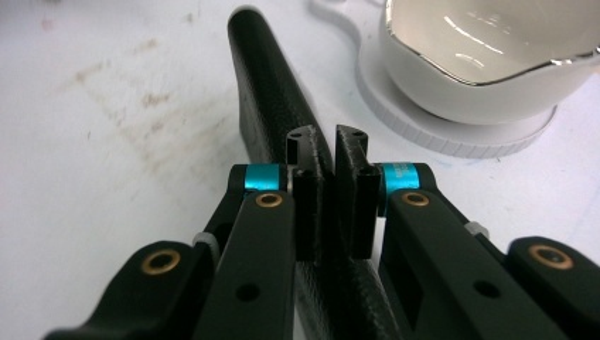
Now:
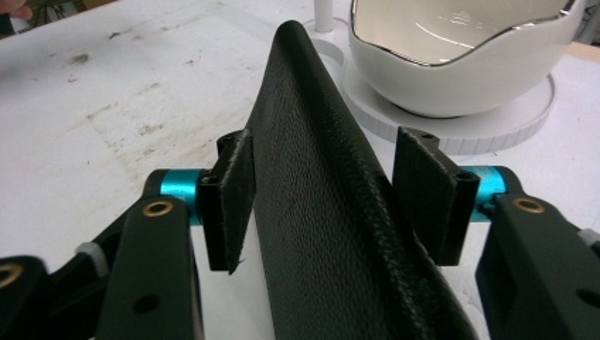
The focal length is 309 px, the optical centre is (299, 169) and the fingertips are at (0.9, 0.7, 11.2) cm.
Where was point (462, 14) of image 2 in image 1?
[491, 14]
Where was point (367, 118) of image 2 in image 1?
[384, 111]
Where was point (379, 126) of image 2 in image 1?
[396, 121]
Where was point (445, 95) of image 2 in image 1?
[467, 106]
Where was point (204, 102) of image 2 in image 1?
[212, 72]
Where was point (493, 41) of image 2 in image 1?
[531, 73]
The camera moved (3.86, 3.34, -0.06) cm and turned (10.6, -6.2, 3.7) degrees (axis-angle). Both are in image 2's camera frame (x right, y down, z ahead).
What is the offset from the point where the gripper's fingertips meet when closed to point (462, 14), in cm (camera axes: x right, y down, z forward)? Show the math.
In image 1: (491, 14)
Lens distortion: small
Without the rotation = (491, 14) rotated by (-10.6, 6.2, -3.7) degrees = (514, 59)
Shift in x = 514 - 462 = 52 px
Pixels from centre = 514 - 299 = 215 px
Depth = (focal length · move right - pixels from centre · move ahead) / shift = (309 · 3.86 - 215 · (-0.06)) / 52 = (1192.74 - (-12.9)) / 52 = 1205.64 / 52 = 23.2 cm
Right of the camera ≈ 12.4 cm
Down from the camera ≈ -11.8 cm
From the fingertips = (right, down, depth) - fingertips = (12.4, -11.8, 23.2) - (0.9, 0.7, 11.2) = (11.5, -12.5, 12.0) cm
Between the fingers? no
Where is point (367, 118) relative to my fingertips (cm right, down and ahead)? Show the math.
In image 1: (384, 111)
Lens distortion: small
Without the rotation = (384, 111) rotated by (-10.6, 6.2, -3.7) degrees = (417, 161)
Shift in x = 417 - 367 = 50 px
Pixels from centre = 417 - 299 = 118 px
Depth = (focal length · move right - pixels from centre · move ahead) / shift = (309 · 3.86 - 118 · (-0.06)) / 50 = (1192.74 - (-7.08)) / 50 = 1199.82 / 50 = 24.0 cm
Right of the camera = (x - centre x) · depth / focal length = (367 - 299) · 24.0 / 309 = 5.3 cm
Down from the camera = (y - centre y) · depth / focal length = (118 - 169) · 24.0 / 309 = -4.0 cm
From the fingertips = (right, down, depth) - fingertips = (5.3, -4.0, 24.0) - (0.9, 0.7, 11.2) = (4.4, -4.7, 12.8) cm
Between the fingers? no
